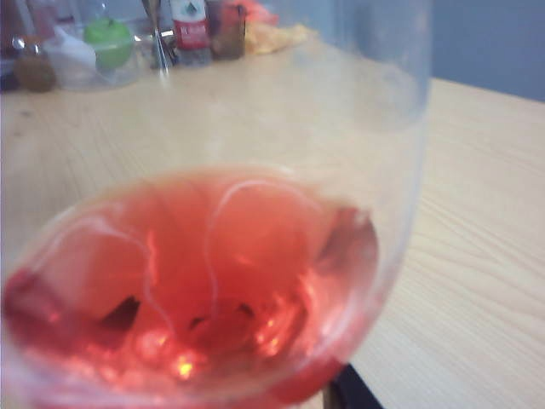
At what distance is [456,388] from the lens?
0.198 m

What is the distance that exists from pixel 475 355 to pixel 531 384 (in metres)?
0.029

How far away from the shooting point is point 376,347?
0.722 ft

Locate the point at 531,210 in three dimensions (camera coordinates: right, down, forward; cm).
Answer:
(22.3, 0.6, 34.2)

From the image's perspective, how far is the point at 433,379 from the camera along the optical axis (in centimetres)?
20.3

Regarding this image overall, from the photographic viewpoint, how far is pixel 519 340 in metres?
0.224

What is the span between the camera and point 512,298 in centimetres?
25.1

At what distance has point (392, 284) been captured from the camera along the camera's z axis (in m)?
0.265

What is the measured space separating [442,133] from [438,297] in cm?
30.6

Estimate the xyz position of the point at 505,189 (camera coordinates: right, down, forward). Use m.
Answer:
(0.218, -0.013, 0.372)

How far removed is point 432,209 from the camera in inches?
13.49

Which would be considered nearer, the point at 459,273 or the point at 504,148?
the point at 459,273

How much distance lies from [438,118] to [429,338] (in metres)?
0.403

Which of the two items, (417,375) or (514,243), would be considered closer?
(417,375)

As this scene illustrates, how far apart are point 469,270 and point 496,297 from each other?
2.7cm

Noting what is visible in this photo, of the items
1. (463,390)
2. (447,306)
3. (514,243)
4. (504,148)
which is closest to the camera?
(463,390)

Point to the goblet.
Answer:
(213, 281)

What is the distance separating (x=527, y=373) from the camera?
0.674ft
